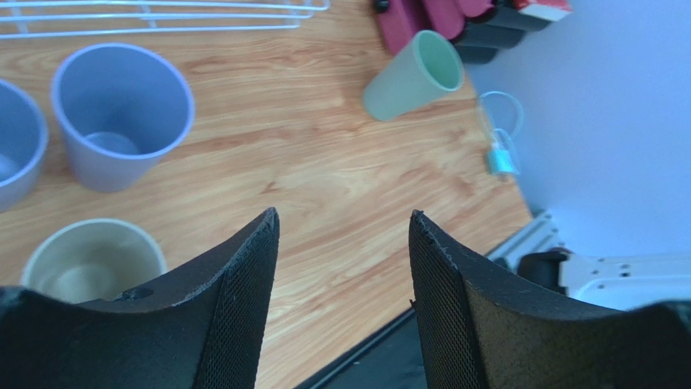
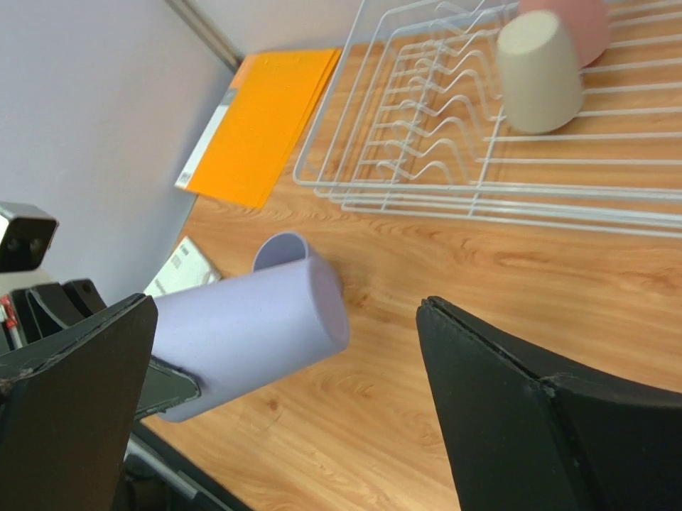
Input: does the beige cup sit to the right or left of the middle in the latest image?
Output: right
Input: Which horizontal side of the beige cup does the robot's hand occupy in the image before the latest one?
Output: right
